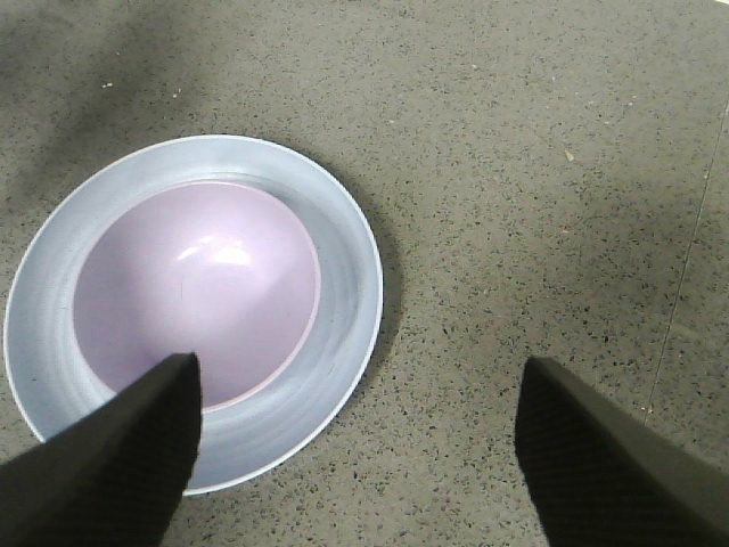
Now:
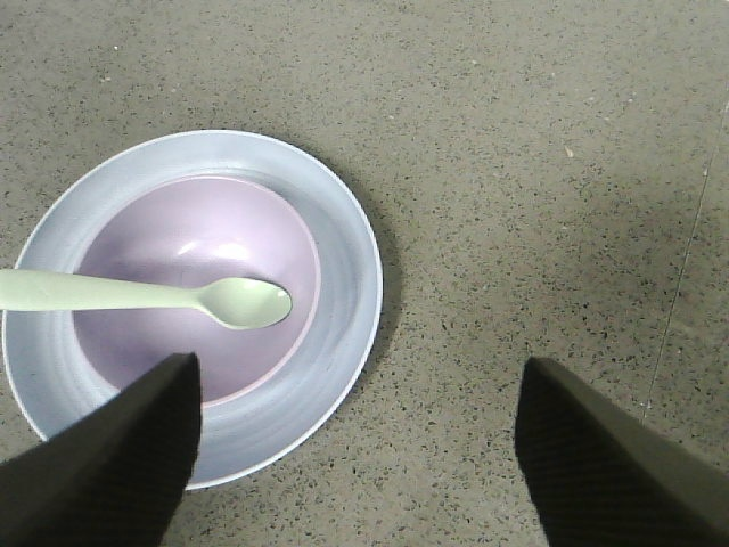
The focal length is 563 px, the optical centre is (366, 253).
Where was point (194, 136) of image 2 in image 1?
[195, 141]
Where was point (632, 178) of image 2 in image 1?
[633, 181]
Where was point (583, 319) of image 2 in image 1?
[584, 323]
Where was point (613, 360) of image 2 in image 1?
[614, 364]
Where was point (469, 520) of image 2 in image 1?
[471, 524]
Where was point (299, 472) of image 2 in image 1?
[299, 477]
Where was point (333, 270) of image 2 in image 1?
[333, 275]
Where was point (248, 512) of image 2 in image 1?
[249, 517]
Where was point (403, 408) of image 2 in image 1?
[404, 412]
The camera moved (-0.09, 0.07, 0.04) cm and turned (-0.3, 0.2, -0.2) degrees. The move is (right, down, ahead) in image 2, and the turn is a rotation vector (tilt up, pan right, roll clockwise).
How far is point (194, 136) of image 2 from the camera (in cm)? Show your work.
Same point in image 1: (195, 141)
Lens distortion: small
Corrected for the turn = (195, 141) rotated by (0.3, -0.2, 0.2) degrees = (193, 137)
Parallax in x = 193 - 194 = -1 px, too small to triangulate
Depth by eye ≈ 38.5 cm
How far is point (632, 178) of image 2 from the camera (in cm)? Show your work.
Same point in image 1: (633, 181)
Lens distortion: small
Corrected for the turn = (633, 181) rotated by (0.3, -0.2, 0.2) degrees = (631, 179)
Parallax in x = 631 - 632 = -1 px, too small to triangulate
Depth by eye ≈ 38.5 cm
